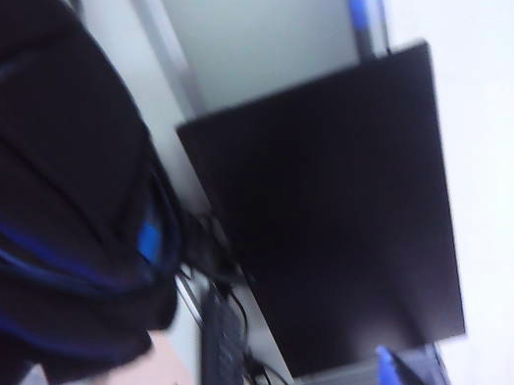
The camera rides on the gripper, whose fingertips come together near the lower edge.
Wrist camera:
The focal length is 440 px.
Align with the book: left or right? left
On which side, left or right, of the fingers is the backpack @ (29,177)? left
What's the image-vertical offset of the book from the gripper's line in the wrist camera in millimeters? Positive means up. -307
Along the tool's pointing axis, how far past the tip is the backpack in millimeters? 105
From where this photo was taken, how far away is the book in millimeters? 446
